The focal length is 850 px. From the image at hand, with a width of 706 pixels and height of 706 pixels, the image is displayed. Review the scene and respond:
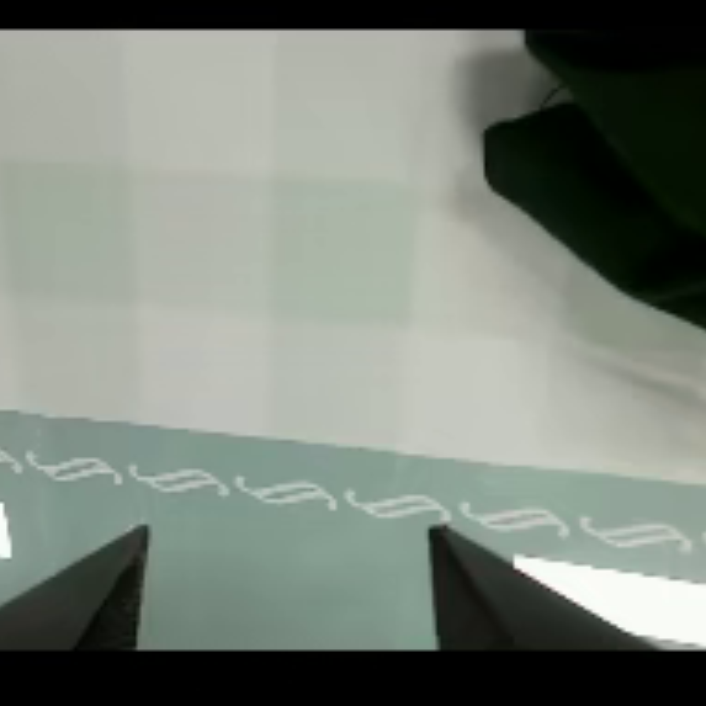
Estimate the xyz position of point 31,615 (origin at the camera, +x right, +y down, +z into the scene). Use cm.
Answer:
(-5.4, 4.4, 13.7)

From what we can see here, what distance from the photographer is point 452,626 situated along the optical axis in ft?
0.588

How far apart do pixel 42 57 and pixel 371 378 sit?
0.422 feet

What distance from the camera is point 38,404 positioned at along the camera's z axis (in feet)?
0.897

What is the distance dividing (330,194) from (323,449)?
83mm

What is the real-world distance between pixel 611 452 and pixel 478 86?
116 mm

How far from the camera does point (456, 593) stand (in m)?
0.174

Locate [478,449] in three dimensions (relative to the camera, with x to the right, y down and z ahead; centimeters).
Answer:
(3.9, 3.0, 26.5)

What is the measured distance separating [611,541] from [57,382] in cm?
18.5

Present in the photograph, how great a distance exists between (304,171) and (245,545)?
0.133 metres

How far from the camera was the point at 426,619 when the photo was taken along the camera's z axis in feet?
0.973

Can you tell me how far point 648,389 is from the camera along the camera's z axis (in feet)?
0.827

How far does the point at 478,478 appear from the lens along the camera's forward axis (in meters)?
0.270

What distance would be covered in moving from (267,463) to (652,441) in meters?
0.118

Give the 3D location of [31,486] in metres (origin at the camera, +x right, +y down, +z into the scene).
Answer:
(-0.113, 0.047, 0.288)

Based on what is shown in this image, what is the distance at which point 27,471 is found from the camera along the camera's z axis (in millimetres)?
286

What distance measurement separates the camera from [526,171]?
22.4 cm

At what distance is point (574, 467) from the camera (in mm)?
265
